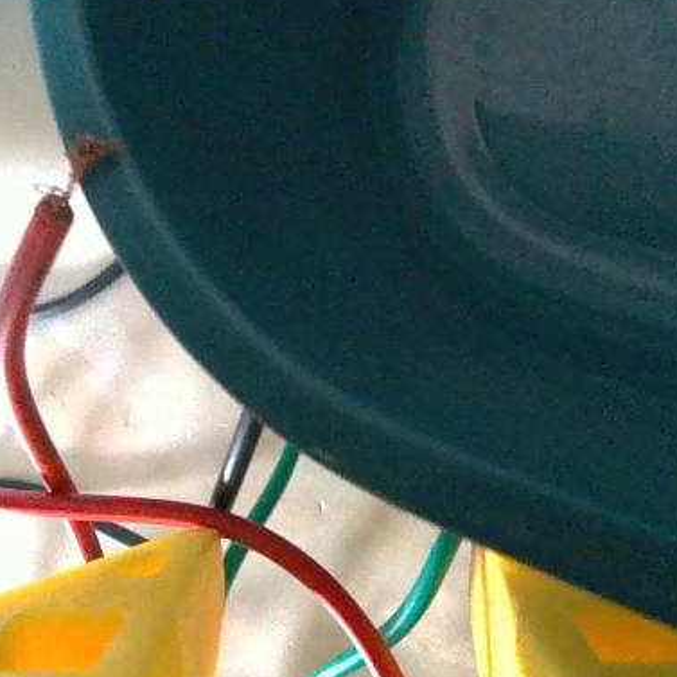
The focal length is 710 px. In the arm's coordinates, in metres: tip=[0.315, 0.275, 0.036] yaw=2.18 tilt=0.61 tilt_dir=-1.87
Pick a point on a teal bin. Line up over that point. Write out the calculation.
Teal bin: at (512, 178)
Where the gripper would land: (405, 516)
Error right in the picture ≈ 0.019 m
Error up in the picture ≈ 0.053 m
Picture right, in the arm's axes = (cos(yaw), sin(yaw)) = (cos(2.18), sin(2.18)) = (-0.572, 0.820)
Picture up, in the arm's axes = (-sin(yaw), cos(yaw)) = (-0.820, -0.572)
Move = error right * picture right + error up * picture up = 0.019 * (-0.572, 0.820) + 0.053 * (-0.820, -0.572) = (-0.054, -0.015) m
Goal = tip + move = (0.315, 0.275) + (-0.054, -0.015) = (0.261, 0.260) m
Distance to move = sqrt((-0.054)^2 + (-0.015)^2) = 0.056 m
Lined up to begin with (within 0.02 m)? 0.056 >= 0.02, so no
